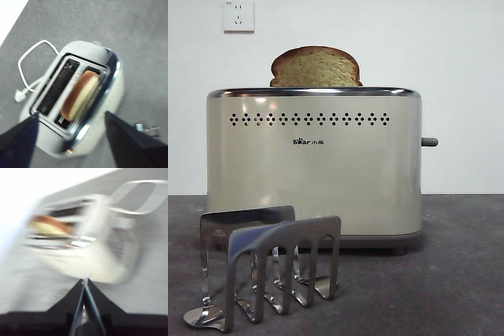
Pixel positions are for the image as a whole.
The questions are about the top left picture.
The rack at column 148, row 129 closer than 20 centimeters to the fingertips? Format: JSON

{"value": false}

